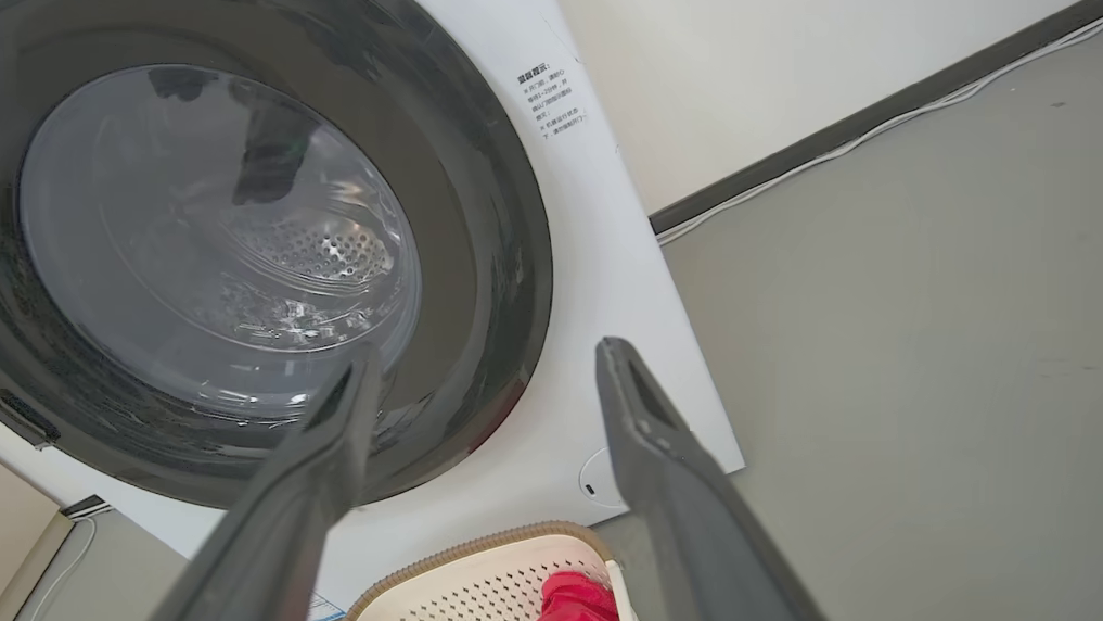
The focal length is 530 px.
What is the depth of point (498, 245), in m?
0.355
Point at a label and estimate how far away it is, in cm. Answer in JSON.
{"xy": [551, 101], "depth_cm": 34.9}
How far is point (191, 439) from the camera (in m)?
0.472
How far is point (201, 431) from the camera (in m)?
0.472
